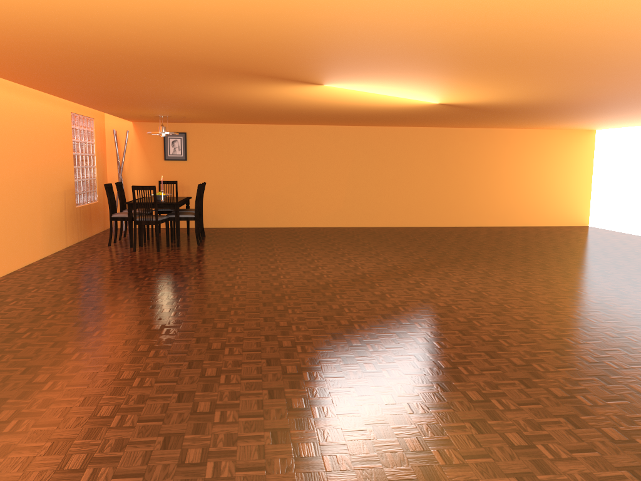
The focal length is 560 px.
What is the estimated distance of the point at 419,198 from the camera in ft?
31.7

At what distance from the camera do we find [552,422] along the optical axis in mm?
2360

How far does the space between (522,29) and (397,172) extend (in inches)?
274

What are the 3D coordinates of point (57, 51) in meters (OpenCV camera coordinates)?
(-1.53, -1.10, 3.24)

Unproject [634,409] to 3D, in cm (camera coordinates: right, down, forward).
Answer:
(141, 76, 250)

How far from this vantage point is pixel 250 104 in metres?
6.05

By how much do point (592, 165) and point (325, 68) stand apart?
787 cm

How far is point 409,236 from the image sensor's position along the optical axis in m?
8.42

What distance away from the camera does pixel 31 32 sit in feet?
9.06

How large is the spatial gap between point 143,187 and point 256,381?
444cm

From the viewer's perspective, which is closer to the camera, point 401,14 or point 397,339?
point 401,14

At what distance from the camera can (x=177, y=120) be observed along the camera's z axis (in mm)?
8509

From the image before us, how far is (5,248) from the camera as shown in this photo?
5.30 metres

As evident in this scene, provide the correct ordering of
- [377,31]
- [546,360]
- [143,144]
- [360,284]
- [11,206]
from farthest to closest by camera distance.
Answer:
[143,144] > [11,206] > [360,284] > [546,360] > [377,31]

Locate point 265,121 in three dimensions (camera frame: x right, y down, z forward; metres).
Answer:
(-0.86, -1.84, 8.60)

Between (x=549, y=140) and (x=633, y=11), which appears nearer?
(x=633, y=11)

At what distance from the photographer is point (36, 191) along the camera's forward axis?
6068 millimetres

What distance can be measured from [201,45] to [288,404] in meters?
1.95

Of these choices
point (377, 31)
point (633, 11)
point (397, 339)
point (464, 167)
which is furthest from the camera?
point (464, 167)

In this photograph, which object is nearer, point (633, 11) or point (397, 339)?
point (633, 11)

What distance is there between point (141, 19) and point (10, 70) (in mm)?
2013

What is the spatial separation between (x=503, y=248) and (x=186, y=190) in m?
5.07

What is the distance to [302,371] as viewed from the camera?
9.57 feet
